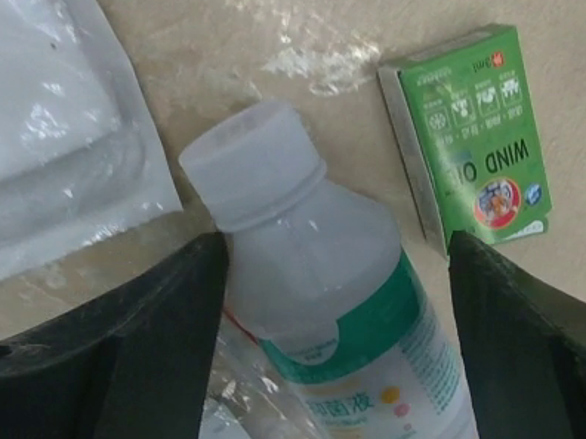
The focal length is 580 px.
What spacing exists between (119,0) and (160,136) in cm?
3.5

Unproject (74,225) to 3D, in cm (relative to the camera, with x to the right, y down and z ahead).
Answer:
(-5.4, 0.1, 14.9)

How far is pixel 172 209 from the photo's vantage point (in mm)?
159

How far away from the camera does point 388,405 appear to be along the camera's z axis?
0.471 ft

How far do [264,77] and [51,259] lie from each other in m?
0.072

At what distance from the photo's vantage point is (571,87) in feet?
0.565

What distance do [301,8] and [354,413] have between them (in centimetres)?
10.4

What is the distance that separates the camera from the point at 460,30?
16.0 cm

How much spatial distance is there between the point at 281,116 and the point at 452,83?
0.159 feet

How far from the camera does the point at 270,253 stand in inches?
5.34

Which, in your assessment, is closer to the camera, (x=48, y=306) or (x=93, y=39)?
(x=93, y=39)

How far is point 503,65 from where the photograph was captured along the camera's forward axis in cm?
14.8

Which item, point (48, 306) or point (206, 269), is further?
point (48, 306)

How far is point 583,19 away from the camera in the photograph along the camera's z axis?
16.6 cm

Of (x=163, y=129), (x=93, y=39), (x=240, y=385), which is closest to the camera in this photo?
(x=93, y=39)

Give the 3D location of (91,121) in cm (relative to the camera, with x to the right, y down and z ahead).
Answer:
(-4.5, -2.2, 13.2)

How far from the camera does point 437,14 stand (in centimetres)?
15.7

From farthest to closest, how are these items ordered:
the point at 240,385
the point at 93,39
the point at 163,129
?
1. the point at 240,385
2. the point at 163,129
3. the point at 93,39

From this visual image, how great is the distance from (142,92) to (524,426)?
115 mm

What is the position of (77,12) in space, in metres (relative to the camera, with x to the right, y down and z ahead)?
(-0.047, -0.045, 0.128)

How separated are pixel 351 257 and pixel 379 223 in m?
0.014

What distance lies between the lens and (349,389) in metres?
0.141

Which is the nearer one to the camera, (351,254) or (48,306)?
(351,254)
